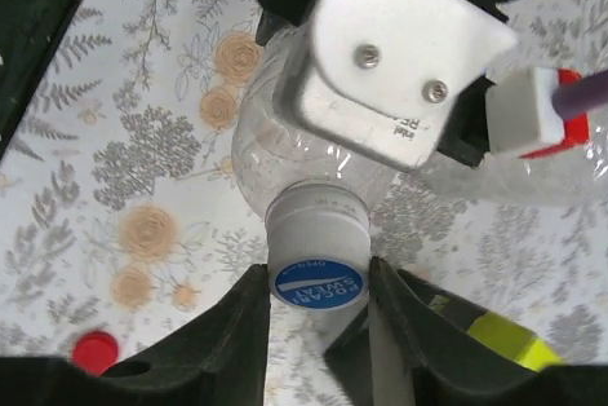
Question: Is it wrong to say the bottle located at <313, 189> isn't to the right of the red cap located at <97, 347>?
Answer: yes

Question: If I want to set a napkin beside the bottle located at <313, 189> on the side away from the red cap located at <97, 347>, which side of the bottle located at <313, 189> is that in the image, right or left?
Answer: right

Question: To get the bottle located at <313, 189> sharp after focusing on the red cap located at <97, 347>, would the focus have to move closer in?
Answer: yes

